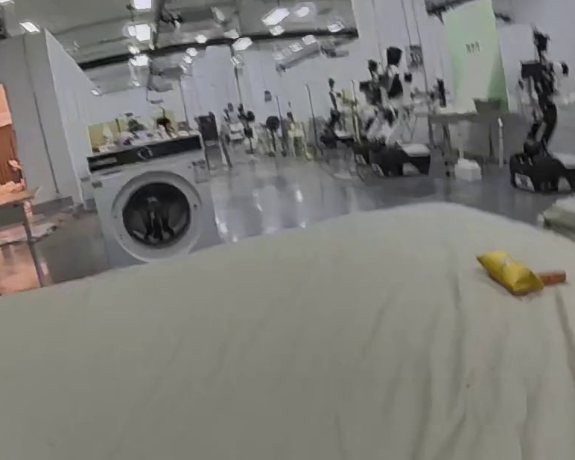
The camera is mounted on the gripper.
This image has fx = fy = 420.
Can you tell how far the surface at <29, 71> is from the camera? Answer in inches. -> Around 221.6 inches.
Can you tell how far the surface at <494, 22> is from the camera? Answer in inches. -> Around 174.9 inches.
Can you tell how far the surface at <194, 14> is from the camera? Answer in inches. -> Around 315.4 inches.
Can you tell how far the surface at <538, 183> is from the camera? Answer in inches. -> Around 144.4 inches.
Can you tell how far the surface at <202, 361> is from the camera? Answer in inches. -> Around 20.5 inches.
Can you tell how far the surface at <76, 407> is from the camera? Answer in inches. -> Around 16.9 inches.
